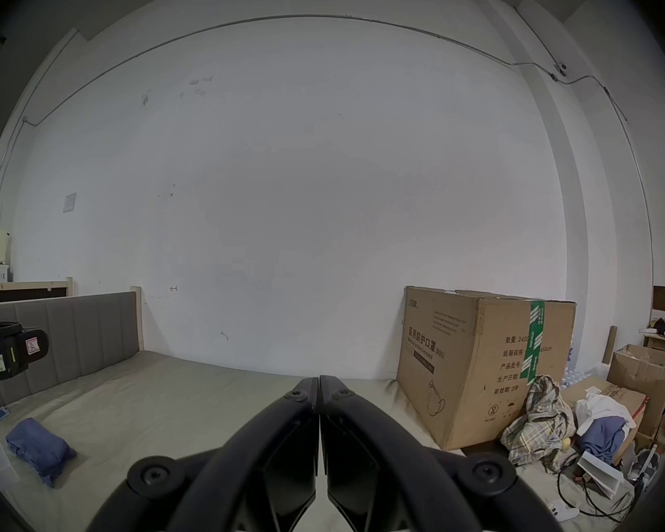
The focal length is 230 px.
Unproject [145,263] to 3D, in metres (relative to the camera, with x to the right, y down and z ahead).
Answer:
(-1.118, -0.032, 1.101)

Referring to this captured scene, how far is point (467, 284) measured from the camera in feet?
3.81

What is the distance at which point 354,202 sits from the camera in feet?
3.80

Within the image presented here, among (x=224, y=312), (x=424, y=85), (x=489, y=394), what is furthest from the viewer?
(x=424, y=85)

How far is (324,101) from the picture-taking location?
3.870 feet

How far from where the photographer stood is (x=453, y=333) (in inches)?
25.73

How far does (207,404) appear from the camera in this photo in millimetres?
697

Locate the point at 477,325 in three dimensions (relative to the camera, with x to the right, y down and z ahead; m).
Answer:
(0.397, 0.157, 0.545)

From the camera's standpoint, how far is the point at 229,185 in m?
1.14

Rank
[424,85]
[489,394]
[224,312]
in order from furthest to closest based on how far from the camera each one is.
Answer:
[424,85]
[224,312]
[489,394]

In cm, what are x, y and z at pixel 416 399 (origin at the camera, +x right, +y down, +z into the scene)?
(35.4, 54.9, 82.8)

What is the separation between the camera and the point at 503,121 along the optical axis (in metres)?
1.21

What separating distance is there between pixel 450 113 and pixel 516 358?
1451 mm

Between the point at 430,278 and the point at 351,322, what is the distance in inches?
18.72

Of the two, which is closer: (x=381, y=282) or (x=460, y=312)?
(x=460, y=312)

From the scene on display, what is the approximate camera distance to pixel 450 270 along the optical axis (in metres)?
1.16

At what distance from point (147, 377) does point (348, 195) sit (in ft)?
4.35

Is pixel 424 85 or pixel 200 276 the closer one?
pixel 200 276

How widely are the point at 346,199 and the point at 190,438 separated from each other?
1.20 metres

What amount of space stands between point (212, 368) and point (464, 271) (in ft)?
4.77

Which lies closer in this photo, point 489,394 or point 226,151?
point 489,394

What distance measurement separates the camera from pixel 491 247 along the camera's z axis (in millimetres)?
1171

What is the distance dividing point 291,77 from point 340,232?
1105mm
